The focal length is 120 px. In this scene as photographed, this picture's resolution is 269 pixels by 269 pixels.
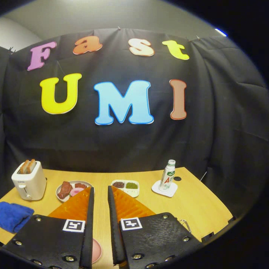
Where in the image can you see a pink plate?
(96,251)

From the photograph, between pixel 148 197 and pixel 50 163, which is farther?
pixel 50 163

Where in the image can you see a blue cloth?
(9,216)

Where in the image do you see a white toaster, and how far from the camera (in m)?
(29,181), 0.285 m

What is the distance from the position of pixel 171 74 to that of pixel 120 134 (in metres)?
0.555

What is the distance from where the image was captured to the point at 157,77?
668 mm

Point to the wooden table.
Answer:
[194, 205]

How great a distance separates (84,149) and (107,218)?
455 mm

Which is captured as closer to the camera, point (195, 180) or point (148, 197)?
point (148, 197)

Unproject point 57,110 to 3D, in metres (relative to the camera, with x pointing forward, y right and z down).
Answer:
(0.583, -0.424, -0.163)

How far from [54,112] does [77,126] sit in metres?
0.173

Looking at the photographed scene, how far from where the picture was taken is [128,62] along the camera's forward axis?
622 millimetres

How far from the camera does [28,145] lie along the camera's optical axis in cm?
56.6

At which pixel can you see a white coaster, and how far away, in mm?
(163, 189), 531 mm

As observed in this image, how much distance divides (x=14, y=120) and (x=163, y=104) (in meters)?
0.973

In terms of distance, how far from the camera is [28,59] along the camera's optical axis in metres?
0.464

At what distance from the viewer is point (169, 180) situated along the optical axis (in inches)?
20.77

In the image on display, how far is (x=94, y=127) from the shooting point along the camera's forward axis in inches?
25.28

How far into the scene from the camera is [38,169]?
0.375 meters

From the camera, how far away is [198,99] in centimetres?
74.9

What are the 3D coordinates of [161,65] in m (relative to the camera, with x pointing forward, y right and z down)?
(0.660, 0.211, -0.501)

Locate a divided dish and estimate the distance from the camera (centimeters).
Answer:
(127, 186), 53.4 centimeters

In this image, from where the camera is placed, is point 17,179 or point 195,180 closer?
point 17,179
